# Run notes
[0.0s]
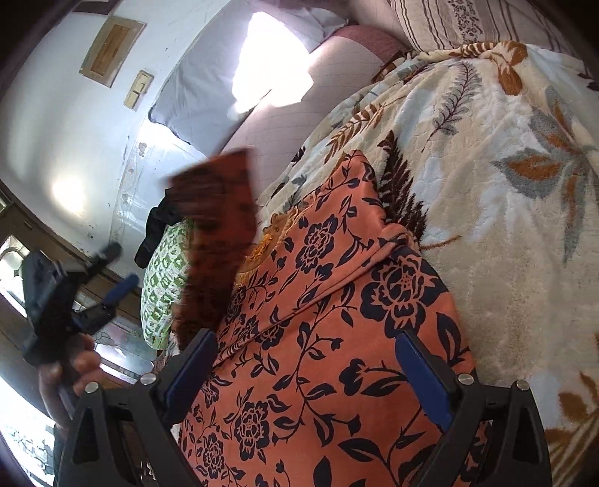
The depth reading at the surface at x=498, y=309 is 9.8 cm.
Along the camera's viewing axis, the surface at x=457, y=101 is 19.5 cm out.
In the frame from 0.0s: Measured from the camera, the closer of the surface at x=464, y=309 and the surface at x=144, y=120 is the surface at x=464, y=309.
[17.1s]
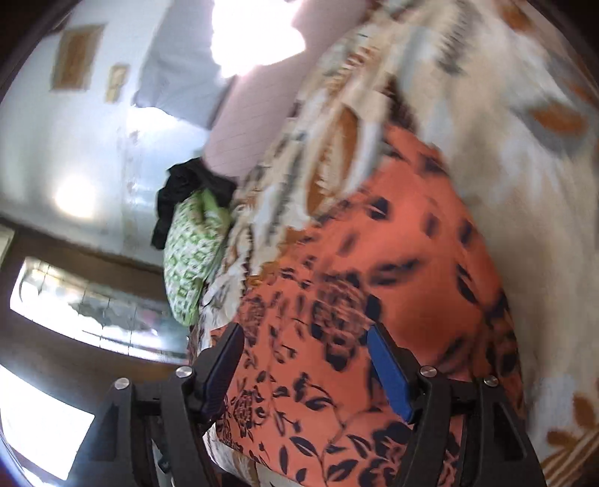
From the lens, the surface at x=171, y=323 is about 119.8 cm away.
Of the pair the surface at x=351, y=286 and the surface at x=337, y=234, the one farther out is the surface at x=337, y=234.
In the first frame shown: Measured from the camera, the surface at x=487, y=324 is 10.1 cm away.
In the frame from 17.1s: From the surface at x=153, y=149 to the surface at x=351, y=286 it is 103.3 cm.
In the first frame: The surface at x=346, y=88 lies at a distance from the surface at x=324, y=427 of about 61.5 cm.
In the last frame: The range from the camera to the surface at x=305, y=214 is 33.0 cm.
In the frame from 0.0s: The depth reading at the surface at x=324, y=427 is 14.2 cm.
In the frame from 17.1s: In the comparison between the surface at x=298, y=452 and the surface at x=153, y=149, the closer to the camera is the surface at x=298, y=452.
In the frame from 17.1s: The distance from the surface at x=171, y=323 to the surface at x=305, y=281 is 130.8 cm.
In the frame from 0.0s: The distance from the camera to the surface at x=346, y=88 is 42.4 cm.
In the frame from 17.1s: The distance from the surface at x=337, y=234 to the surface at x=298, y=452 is 20.3 cm.
